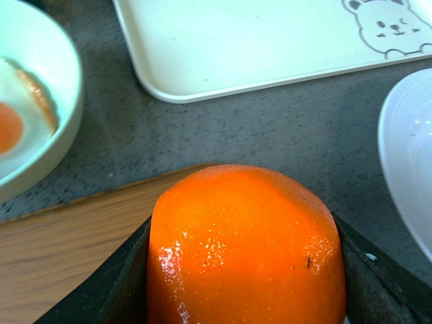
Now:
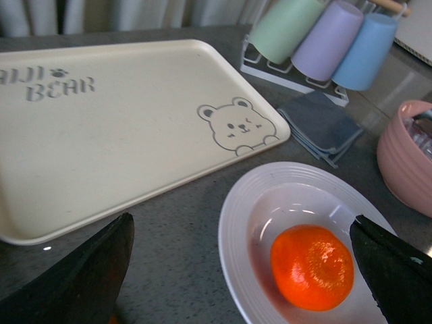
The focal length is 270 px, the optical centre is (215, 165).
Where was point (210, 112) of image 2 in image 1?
[358, 4]
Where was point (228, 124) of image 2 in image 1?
[378, 22]
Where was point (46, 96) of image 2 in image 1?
out of view
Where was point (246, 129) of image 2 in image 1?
[399, 31]
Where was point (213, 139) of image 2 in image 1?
[359, 36]
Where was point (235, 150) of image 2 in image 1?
[384, 53]
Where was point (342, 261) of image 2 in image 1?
out of view
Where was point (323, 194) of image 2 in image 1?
out of view
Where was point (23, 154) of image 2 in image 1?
[159, 15]
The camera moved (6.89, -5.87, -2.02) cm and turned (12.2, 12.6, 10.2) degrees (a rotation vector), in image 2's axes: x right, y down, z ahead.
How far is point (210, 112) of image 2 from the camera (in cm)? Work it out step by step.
Same point in image 1: (358, 4)
Lens distortion: small
Corrected for the turn = (358, 4) rotated by (-12.2, -12.6, -10.2) degrees = (259, 68)
Shift in x = 259 - 210 = 49 px
Pixels from centre = 259 - 215 = 44 px
Depth = (focal length × move right - pixels from centre × move ahead) / shift = (270 × 6.89 - 44 × (-2.02)) / 49 = (1860.3 - (-88.88)) / 49 = 1949.18 / 49 = 39.8 cm
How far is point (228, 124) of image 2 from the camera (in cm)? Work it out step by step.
Same point in image 1: (378, 22)
Lens distortion: small
Corrected for the turn = (378, 22) rotated by (-12.2, -12.6, -10.2) degrees = (278, 81)
Shift in x = 278 - 228 = 50 px
Pixels from centre = 278 - 215 = 63 px
Depth = (focal length × move right - pixels from centre × move ahead) / shift = (270 × 6.89 - 63 × (-2.02)) / 50 = (1860.3 - (-127.26)) / 50 = 1987.56 / 50 = 39.8 cm
